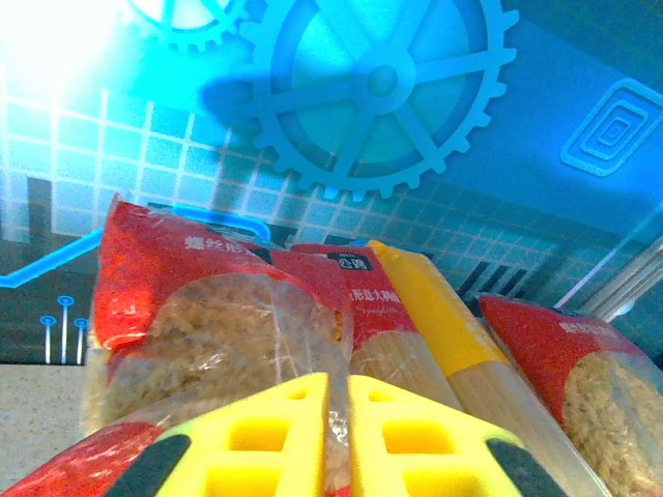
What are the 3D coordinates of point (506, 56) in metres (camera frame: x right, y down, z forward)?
(0.183, -0.201, 0.419)

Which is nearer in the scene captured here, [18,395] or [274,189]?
[274,189]

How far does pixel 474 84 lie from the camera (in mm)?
432

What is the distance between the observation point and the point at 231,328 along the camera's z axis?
19.8cm

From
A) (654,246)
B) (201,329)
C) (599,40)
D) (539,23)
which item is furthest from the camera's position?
(654,246)

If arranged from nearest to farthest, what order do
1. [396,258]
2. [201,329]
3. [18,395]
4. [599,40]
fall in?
1. [201,329]
2. [396,258]
3. [599,40]
4. [18,395]

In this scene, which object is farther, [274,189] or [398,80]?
[274,189]

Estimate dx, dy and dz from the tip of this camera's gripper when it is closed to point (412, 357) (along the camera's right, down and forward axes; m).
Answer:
(0.055, 0.041, 0.184)

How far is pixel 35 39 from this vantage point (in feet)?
1.05

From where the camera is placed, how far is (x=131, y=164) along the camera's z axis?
15.80 inches

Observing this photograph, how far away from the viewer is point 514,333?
1.176 feet

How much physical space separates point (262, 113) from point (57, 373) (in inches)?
17.75

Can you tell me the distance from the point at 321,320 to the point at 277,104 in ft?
0.83

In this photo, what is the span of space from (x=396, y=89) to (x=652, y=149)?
0.40 m

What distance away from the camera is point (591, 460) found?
11.14 inches

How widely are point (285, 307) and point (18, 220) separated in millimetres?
361

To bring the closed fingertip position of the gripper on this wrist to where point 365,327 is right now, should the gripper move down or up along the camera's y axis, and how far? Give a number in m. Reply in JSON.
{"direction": "down", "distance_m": 0.022}

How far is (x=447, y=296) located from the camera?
1.165 ft

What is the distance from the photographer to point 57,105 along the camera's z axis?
0.35 meters

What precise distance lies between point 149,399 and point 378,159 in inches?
14.27

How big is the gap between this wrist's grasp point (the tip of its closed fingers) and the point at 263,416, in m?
0.03

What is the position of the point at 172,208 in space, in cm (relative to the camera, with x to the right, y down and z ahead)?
(-17.6, -4.3, 44.5)

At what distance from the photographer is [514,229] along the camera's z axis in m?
0.60

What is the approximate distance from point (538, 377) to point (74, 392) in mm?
557

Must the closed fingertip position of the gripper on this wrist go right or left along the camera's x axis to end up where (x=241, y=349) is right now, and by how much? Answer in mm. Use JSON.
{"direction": "left", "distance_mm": 44}

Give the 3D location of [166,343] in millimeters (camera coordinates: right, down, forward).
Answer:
(-79, 45, 191)

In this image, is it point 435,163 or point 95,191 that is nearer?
point 95,191
